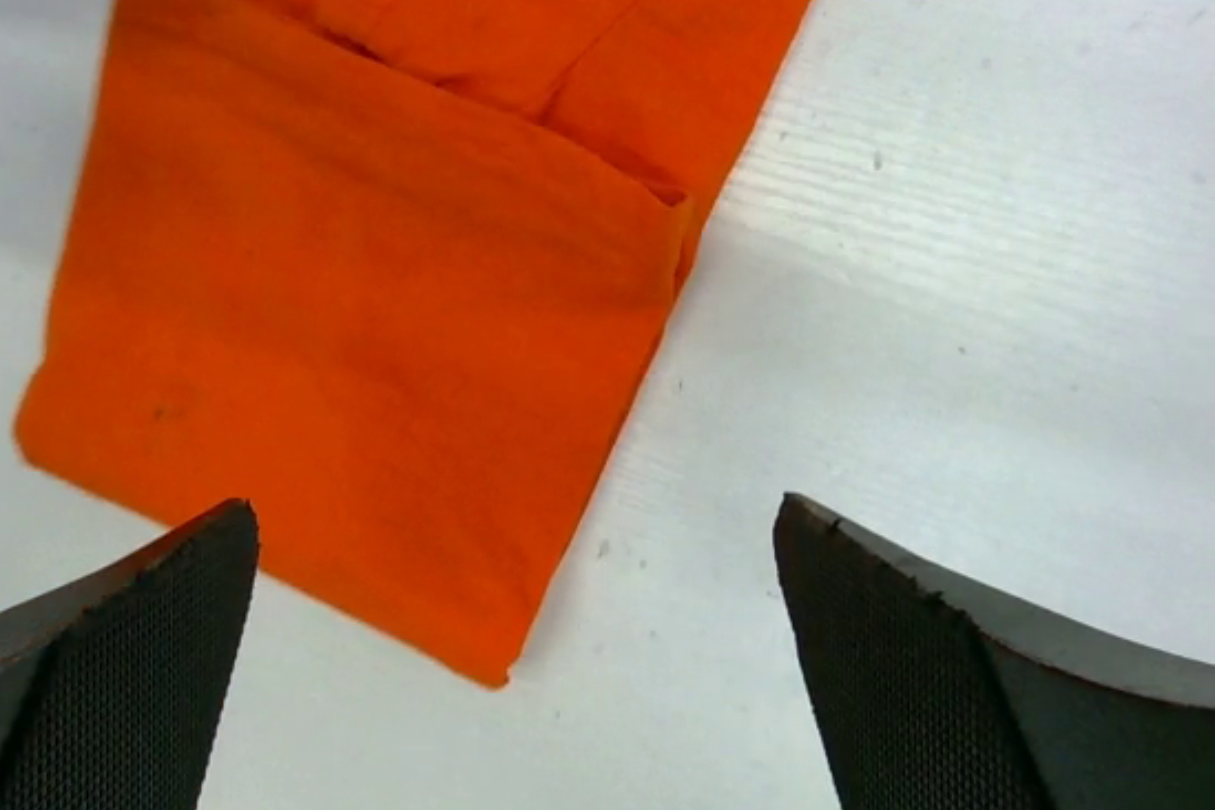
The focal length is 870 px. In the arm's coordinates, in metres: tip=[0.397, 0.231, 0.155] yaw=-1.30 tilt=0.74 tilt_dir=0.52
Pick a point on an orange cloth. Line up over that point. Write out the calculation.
Orange cloth: at (430, 98)
Spot straight below the gripper: (616, 373)
Error right in the picture ≈ -0.058 m
Error up in the picture ≈ 0.086 m
Picture right, in the arm's axes = (cos(yaw), sin(yaw)) = (cos(-1.30), sin(-1.30)) = (0.267, -0.964)
Picture up, in the arm's axes = (-sin(yaw), cos(yaw)) = (0.964, 0.267)
Move = error right × picture right + error up × picture up = -0.058 × (0.267, -0.964) + 0.086 × (0.964, 0.267) = (0.067, 0.079) m
Goal = tip + move = (0.397, 0.231) + (0.067, 0.079) = (0.464, 0.310) m
Distance to move = √(0.067² + 0.079²) = 0.104 m
Lined up already (within 0.02 m)? 0.104 ≥ 0.02, so no
